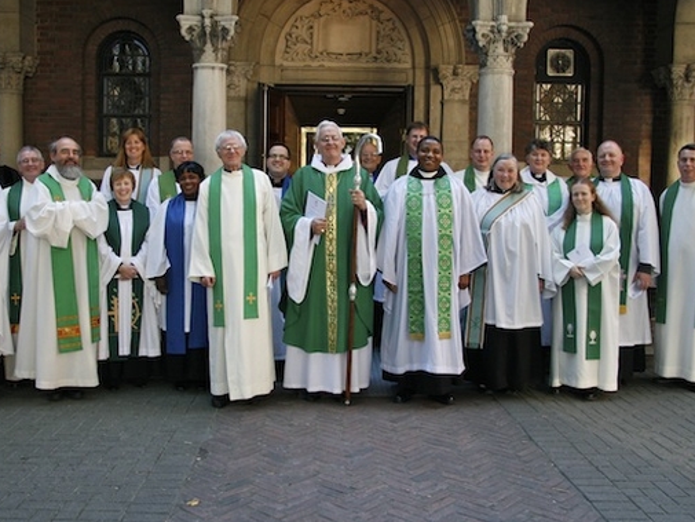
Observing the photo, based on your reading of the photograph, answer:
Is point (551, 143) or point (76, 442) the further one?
point (551, 143)

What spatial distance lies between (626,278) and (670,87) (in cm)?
569

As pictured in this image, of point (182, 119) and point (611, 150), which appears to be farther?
point (182, 119)

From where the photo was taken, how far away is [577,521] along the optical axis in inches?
173

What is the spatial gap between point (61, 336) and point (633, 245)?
17.4ft

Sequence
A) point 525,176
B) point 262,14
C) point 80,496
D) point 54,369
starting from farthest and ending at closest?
1. point 262,14
2. point 525,176
3. point 54,369
4. point 80,496

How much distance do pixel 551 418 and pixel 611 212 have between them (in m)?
2.11

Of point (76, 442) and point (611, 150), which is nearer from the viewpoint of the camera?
point (76, 442)

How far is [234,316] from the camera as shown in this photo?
21.1 feet

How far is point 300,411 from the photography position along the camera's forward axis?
6495mm

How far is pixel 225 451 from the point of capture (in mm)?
5466

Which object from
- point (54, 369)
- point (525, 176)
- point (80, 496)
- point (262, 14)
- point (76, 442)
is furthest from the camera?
point (262, 14)

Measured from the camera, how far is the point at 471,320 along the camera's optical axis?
22.9ft

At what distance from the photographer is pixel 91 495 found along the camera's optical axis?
463 centimetres

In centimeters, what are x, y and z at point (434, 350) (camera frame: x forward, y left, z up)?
(659, -73, -75)

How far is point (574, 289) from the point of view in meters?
7.00

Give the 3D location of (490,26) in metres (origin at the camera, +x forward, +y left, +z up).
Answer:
(8.98, -1.65, 2.69)

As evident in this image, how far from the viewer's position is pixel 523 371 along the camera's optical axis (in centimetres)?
692

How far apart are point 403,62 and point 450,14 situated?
1.01 m

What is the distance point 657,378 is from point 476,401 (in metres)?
2.20

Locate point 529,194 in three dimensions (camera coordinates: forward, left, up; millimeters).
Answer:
(6995, -1621, 590)

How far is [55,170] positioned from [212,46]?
280 centimetres

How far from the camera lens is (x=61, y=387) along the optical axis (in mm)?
6793
